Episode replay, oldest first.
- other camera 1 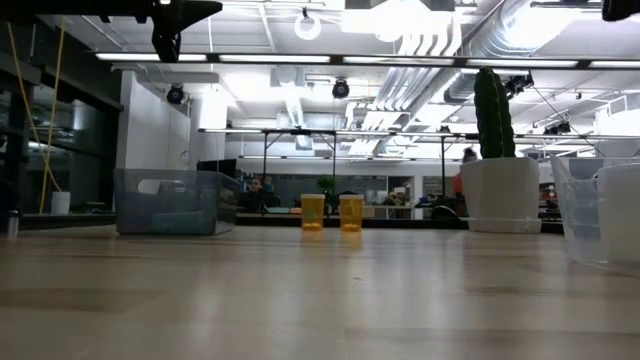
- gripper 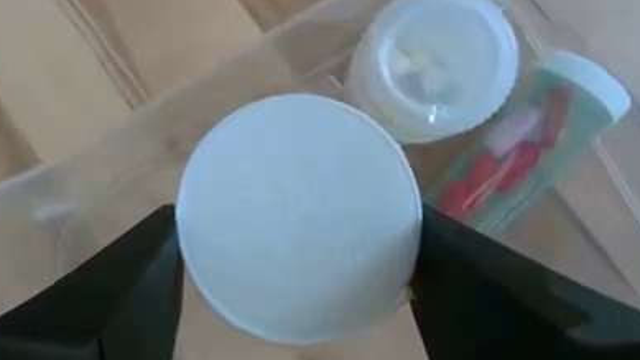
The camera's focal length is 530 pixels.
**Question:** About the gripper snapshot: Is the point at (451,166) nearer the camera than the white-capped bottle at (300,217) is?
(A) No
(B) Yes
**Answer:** (A) No

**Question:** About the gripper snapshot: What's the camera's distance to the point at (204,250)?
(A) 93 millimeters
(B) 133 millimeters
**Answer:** (A) 93 millimeters

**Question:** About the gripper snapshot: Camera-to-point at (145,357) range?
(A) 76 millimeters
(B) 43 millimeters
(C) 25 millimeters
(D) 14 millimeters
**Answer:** (A) 76 millimeters

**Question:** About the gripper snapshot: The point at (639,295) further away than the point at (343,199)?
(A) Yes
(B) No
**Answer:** (A) Yes

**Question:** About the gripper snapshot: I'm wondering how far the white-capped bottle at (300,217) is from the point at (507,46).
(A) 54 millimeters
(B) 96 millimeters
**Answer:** (A) 54 millimeters

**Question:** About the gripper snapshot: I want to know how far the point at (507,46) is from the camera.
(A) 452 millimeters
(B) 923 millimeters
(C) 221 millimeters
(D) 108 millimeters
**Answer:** (D) 108 millimeters

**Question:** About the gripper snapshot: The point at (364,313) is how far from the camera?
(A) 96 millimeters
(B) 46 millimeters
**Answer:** (A) 96 millimeters

